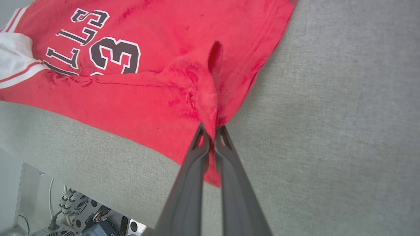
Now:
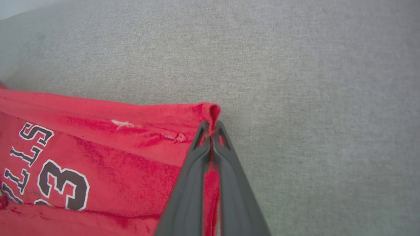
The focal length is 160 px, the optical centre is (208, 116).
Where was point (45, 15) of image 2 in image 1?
out of view
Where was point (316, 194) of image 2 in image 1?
[368, 92]
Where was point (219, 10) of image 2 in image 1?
out of view
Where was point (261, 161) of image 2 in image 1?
[315, 60]
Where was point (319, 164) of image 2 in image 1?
[375, 64]
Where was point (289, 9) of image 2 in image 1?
out of view
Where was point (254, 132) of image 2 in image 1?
[310, 32]
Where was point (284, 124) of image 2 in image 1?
[343, 25]
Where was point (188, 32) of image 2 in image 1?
out of view
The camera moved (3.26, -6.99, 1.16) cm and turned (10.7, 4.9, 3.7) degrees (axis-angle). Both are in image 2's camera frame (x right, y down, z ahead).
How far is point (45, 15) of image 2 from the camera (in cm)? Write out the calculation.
Match in image 1: out of view, so can't triangulate
Depth ≈ 32.0 cm
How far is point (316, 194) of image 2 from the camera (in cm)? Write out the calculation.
Match in image 1: (368, 92)
Lens distortion: too large to triangulate
Depth ≈ 13.3 cm
